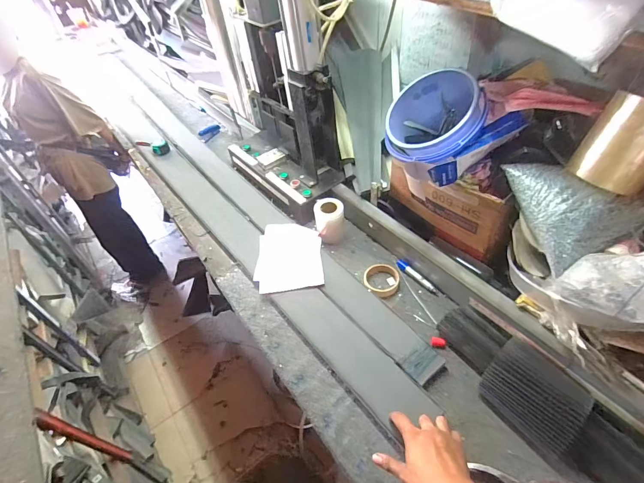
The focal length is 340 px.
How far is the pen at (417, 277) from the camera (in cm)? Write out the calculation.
Opposite edges: (396, 261), (439, 293)
True size parallel to the image plane: about 13.5 cm
Apparent size = sqrt((439 - 396)^2 + (293 - 261)^2) = 54 px
Distance = focal length * true size / apparent size = 340 * 13.5 / 54 = 85.0 cm
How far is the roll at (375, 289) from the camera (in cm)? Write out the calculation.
Opposite edges: (362, 281), (400, 281)
True size parallel to the image plane: about 9.4 cm
Apparent size = 400 - 362 = 38 px
Distance = focal length * true size / apparent size = 340 * 9.4 / 38 = 84.1 cm
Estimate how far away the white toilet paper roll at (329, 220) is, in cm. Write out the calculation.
Opposite edges: (328, 197), (330, 244)
True size parallel to the image plane: about 13.1 cm
Apparent size = sqrt((330 - 328)^2 + (244 - 197)^2) = 47 px
Distance = focal length * true size / apparent size = 340 * 13.1 / 47 = 94.8 cm
